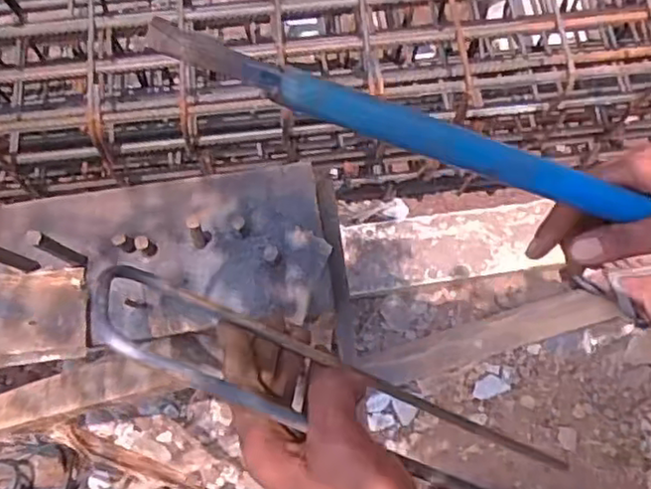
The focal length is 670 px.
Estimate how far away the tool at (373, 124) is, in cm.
36.7
